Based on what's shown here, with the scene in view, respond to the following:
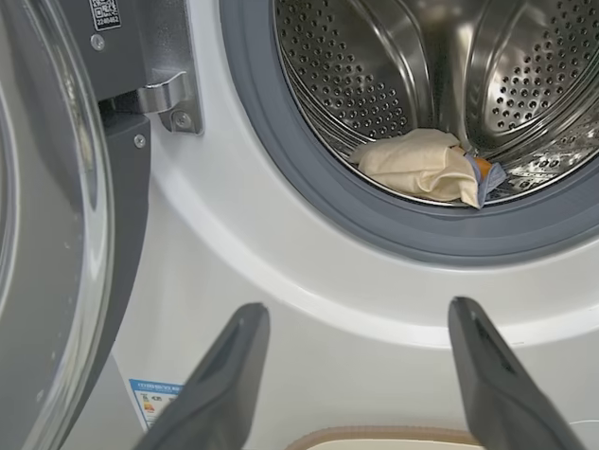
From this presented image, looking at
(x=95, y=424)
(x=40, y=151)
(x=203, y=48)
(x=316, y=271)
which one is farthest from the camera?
(x=95, y=424)

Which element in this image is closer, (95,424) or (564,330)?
(564,330)

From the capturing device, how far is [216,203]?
0.331 m

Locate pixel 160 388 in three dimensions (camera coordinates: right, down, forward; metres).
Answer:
(-0.126, 0.150, 0.447)

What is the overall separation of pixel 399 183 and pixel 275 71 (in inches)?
6.83

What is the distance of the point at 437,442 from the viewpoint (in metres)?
0.393

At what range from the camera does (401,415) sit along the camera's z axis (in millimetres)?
431

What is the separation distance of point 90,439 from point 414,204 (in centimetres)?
43.1

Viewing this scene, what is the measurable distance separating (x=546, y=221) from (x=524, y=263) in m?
0.038

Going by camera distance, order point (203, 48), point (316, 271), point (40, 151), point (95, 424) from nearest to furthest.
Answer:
point (40, 151) < point (203, 48) < point (316, 271) < point (95, 424)

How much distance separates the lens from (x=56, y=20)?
190mm

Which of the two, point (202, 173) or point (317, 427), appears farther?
point (317, 427)

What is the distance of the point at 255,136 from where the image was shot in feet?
0.984

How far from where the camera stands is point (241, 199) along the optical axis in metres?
0.329

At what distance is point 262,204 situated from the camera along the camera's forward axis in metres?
0.329

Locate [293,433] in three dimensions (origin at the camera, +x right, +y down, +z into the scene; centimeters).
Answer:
(-0.6, 20.8, 46.8)

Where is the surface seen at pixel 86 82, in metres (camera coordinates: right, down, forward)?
(-0.087, -0.058, 0.206)

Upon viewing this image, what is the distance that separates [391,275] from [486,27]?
1.115ft

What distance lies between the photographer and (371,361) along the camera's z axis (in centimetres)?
39.1

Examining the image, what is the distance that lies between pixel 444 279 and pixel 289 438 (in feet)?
0.805

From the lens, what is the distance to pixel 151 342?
408 millimetres

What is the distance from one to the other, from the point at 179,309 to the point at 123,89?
18.8cm
